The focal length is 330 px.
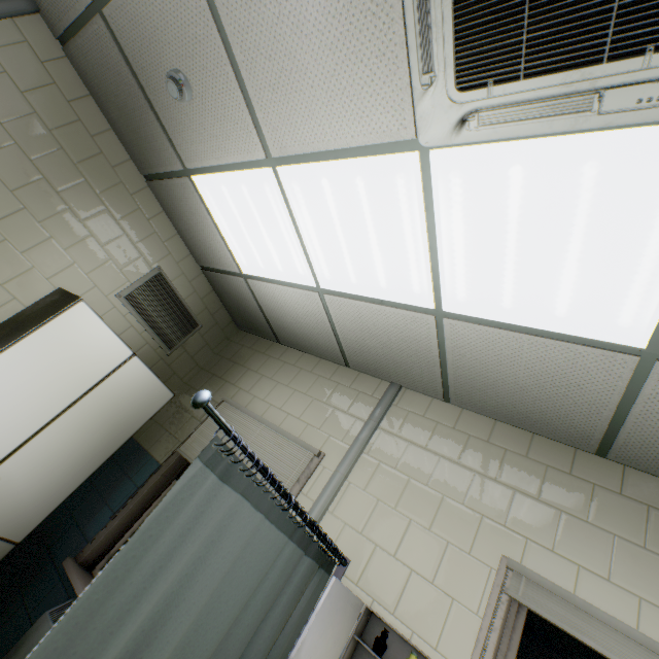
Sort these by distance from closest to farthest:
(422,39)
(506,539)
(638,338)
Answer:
(422,39) < (638,338) < (506,539)

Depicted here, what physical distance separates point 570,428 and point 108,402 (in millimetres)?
3456

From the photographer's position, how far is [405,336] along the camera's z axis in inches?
96.5

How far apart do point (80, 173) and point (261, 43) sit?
211cm

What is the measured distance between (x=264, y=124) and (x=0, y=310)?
250 centimetres

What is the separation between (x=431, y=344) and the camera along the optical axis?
234cm

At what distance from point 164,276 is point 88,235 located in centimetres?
74

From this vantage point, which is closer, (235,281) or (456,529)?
(456,529)

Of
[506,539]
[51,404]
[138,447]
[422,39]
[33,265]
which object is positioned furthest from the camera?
[138,447]

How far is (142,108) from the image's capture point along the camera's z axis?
7.98 ft

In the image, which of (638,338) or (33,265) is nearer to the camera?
(638,338)

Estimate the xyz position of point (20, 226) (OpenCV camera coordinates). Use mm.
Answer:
(-2386, -798, 2541)

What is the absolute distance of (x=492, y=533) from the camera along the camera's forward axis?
201cm

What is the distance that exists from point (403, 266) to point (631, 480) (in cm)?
191

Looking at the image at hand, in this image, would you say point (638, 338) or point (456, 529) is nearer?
point (638, 338)

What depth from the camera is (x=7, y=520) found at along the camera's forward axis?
2396 millimetres

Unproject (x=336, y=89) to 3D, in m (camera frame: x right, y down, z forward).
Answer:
(0.03, -1.11, 1.52)

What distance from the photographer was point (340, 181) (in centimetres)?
186

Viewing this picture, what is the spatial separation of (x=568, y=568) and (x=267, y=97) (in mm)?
3036

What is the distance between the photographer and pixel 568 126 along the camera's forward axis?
1111 mm

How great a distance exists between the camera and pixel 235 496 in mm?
992

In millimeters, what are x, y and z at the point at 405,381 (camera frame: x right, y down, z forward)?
(659, 453, 2871)

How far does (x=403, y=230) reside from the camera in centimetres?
183
